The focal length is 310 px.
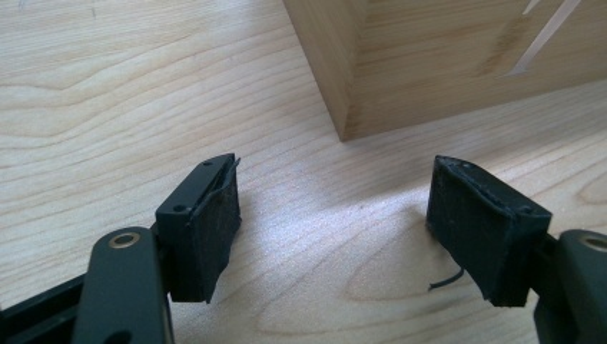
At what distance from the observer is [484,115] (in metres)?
0.126

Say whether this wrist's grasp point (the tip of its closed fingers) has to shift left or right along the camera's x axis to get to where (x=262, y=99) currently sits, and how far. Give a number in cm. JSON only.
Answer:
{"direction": "left", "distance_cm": 2.7}

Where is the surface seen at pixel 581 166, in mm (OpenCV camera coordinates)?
(104, -2, 115)

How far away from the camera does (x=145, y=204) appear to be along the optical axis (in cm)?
10.7

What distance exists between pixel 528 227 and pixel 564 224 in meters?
0.062

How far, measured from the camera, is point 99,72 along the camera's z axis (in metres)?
0.137

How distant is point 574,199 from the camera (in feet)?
0.357

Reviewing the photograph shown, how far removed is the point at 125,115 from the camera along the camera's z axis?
0.412 feet

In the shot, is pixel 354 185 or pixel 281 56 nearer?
pixel 354 185

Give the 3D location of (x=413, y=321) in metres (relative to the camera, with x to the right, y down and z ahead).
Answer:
(0.032, 0.044, 0.090)

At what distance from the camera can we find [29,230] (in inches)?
4.05

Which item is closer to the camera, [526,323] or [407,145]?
[526,323]

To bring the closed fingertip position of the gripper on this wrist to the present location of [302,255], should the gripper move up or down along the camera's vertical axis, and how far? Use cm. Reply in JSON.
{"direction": "down", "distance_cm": 1.9}

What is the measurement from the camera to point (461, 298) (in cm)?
9.3

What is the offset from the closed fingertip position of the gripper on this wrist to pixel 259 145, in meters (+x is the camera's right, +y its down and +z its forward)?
(-0.026, -0.018, 0.005)

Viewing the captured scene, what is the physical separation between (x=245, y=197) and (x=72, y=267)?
0.058 metres

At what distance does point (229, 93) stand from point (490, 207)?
0.342 ft

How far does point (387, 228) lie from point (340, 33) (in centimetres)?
6.2

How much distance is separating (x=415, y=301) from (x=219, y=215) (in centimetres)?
6.3

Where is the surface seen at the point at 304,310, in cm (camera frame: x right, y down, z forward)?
(0.0, 4.1, 9.2)

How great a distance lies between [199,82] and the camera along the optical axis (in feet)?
0.440

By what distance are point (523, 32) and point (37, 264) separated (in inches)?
6.62

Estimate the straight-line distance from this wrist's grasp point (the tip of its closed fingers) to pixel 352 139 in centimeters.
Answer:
2.3

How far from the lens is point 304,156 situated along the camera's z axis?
0.117m

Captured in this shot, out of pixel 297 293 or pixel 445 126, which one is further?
pixel 445 126
